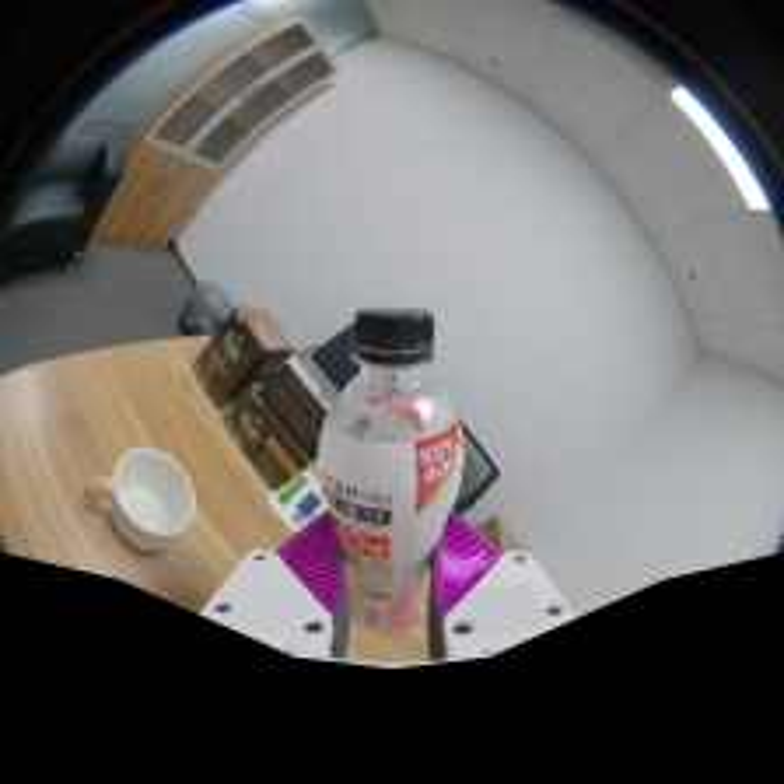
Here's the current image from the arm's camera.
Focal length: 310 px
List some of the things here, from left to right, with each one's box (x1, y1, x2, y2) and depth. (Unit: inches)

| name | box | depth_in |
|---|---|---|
| gray trash bin | [178, 280, 231, 336] | 56.0 |
| brown cardboard box | [192, 304, 294, 410] | 16.2 |
| brown cardboard box | [224, 385, 312, 490] | 16.8 |
| brown cardboard box | [476, 514, 528, 553] | 49.5 |

